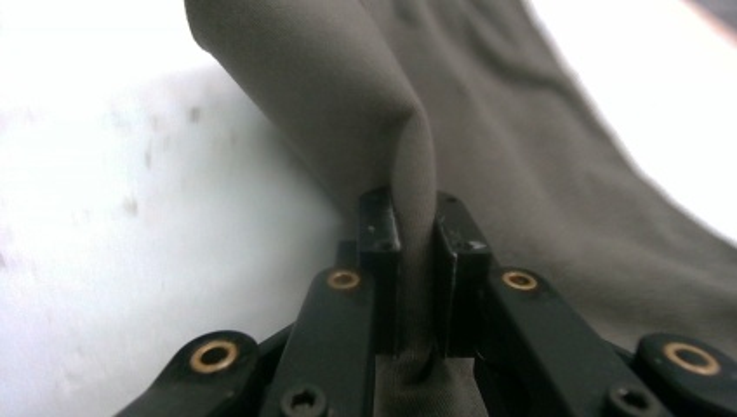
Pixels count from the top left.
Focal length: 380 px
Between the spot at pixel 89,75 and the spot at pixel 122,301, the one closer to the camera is the spot at pixel 122,301.
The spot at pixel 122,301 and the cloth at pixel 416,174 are 8 cm apart.
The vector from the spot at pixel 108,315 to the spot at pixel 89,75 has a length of 9 cm.
